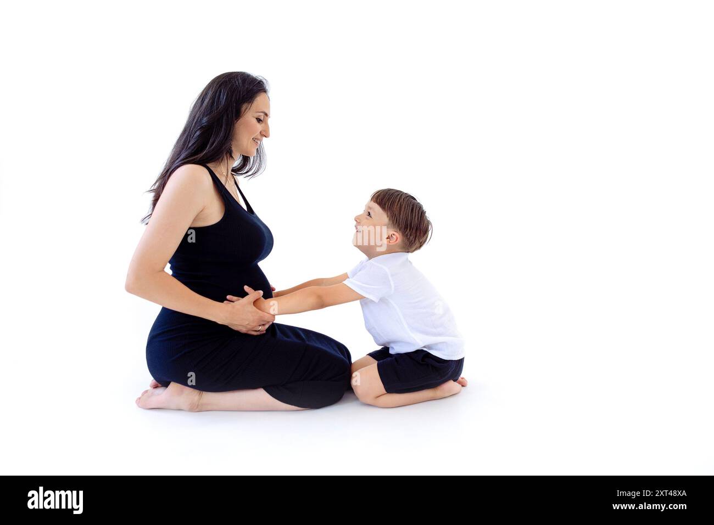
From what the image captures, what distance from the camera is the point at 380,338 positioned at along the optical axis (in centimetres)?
256

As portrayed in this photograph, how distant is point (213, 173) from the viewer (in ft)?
7.36

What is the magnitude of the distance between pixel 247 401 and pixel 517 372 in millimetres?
1303

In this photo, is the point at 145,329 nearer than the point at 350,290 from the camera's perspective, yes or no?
No

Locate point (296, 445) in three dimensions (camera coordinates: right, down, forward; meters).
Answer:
(-0.21, 0.64, 2.07)

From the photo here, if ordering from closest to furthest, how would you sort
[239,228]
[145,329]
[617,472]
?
[617,472], [239,228], [145,329]

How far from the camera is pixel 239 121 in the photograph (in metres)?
2.37

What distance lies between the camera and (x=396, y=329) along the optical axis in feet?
8.10

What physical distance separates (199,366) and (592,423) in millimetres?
1526

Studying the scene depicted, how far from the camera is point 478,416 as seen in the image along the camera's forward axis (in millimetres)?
2355

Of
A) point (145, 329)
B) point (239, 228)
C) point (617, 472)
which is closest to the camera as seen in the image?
point (617, 472)

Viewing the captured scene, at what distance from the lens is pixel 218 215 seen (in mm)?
2248

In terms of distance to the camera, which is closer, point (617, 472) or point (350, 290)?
point (617, 472)

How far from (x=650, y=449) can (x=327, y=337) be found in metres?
1.38

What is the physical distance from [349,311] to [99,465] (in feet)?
6.40

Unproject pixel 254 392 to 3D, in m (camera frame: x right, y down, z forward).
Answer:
(-0.41, 0.52, 2.37)

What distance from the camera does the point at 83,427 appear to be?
2.23 meters

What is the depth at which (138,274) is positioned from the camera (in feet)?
6.83

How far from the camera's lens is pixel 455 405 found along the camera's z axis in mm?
2471

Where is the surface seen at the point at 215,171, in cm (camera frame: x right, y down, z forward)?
(-56, -36, 233)

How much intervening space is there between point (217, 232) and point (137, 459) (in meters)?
0.84

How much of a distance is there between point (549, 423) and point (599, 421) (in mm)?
197

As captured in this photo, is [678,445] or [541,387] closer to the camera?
[678,445]
